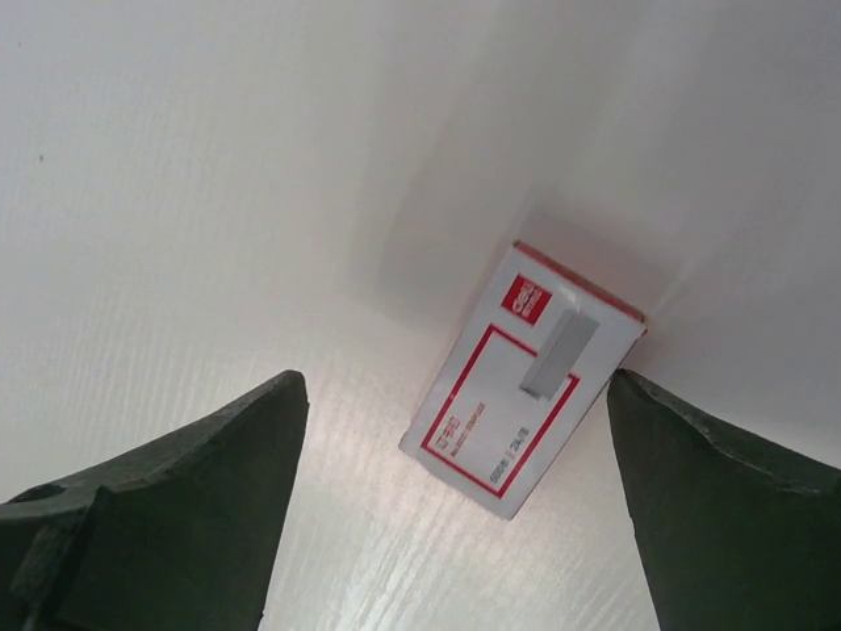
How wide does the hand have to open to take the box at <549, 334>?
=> 3.8 cm
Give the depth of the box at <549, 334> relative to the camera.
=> Roughly 14.4 cm from the viewpoint.
